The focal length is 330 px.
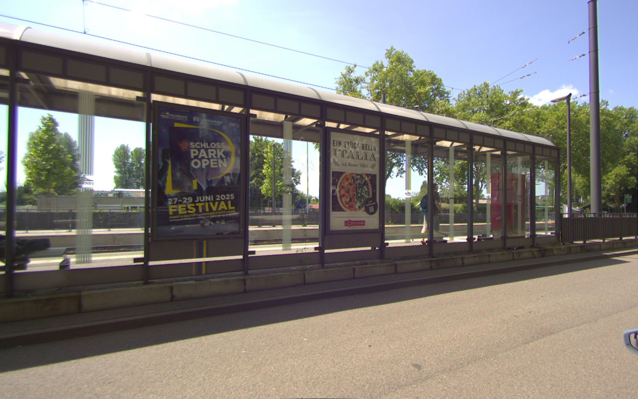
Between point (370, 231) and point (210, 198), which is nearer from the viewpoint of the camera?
point (210, 198)

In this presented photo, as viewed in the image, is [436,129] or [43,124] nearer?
[436,129]

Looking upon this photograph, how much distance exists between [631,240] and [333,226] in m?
13.4

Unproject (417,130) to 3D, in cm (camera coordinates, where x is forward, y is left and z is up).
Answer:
(703, -206, 148)

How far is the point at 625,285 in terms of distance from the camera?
250 inches

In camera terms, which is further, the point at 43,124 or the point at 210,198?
the point at 43,124

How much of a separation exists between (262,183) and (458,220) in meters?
19.7

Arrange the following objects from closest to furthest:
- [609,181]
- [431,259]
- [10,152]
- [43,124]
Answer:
[10,152] → [431,259] → [43,124] → [609,181]

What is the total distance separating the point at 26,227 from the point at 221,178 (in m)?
13.7

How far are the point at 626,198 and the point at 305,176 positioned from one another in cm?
7423

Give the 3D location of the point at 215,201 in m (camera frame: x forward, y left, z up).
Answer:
(4.83, 1.57, 0.00)

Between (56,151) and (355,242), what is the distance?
1190 inches

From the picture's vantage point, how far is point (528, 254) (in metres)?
8.81

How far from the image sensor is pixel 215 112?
4.82 m

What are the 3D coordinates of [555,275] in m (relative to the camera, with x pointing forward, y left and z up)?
(7.02, -5.03, -1.52)

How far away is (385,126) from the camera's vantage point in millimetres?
6550

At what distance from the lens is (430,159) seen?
7.11 meters

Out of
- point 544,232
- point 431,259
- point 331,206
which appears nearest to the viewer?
point 331,206

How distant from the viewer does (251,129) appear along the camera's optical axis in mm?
6971

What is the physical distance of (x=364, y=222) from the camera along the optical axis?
6.29 metres

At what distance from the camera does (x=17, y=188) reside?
63.6m

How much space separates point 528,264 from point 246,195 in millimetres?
7009

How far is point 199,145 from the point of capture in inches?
188
